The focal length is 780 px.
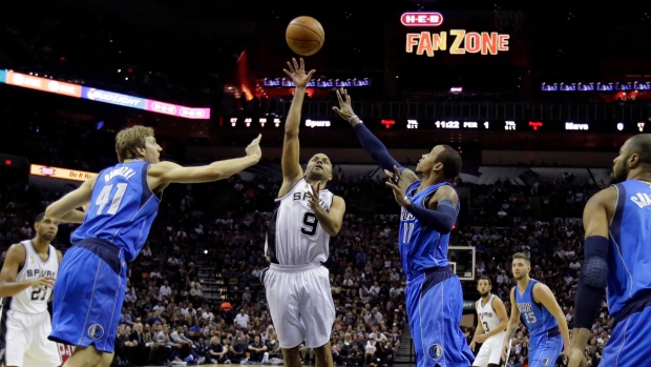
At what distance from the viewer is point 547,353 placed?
862cm

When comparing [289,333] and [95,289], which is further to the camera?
[289,333]

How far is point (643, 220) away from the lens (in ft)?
13.0

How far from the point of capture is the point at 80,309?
5113mm

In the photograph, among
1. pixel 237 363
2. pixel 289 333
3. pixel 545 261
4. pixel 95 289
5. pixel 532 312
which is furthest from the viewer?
pixel 545 261

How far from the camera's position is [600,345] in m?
19.3

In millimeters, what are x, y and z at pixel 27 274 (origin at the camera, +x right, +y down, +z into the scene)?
(-3072, 943, 8000)

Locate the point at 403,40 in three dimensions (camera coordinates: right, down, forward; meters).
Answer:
(4.06, -7.40, 40.19)

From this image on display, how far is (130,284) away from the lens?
24.2m

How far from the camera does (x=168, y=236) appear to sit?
29406mm

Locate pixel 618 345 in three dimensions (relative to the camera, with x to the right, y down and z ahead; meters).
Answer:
(1.45, 0.80, 3.84)

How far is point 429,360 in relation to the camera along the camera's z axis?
5645mm

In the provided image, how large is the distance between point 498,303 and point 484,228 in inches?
764

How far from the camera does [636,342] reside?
3.78 m

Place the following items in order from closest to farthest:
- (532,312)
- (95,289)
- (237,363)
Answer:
(95,289), (532,312), (237,363)

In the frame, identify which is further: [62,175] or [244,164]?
[62,175]

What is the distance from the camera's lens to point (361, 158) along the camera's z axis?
3719 centimetres

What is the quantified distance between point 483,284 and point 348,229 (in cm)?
1847

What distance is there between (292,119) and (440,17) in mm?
33457

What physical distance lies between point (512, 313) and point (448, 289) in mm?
4266

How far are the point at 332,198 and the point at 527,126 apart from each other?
96.2 ft

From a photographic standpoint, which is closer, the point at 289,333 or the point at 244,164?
the point at 244,164

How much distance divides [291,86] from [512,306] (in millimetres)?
32886
